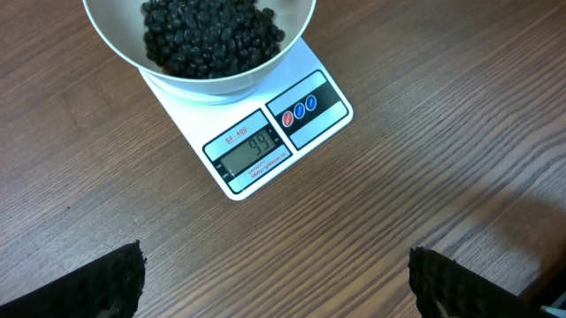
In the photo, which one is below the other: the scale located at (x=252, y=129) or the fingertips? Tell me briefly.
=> In the photo, the fingertips are below the scale located at (x=252, y=129).
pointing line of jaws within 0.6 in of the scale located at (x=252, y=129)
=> no
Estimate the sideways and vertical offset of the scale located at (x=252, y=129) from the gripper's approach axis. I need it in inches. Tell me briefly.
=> Shift 1.2 in to the left and 0.9 in down.
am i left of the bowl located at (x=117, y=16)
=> no
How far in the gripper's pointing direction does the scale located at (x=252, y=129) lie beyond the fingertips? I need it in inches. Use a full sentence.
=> Along the tool axis, the scale located at (x=252, y=129) sits beyond the tool tip by 7.4 in.
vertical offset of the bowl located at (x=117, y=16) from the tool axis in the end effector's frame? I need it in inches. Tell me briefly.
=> It's 3.0 in up.
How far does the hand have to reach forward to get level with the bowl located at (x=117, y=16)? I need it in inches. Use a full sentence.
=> Along where the gripper points, the separation between its tips and the bowl located at (x=117, y=16) is 6.9 in.
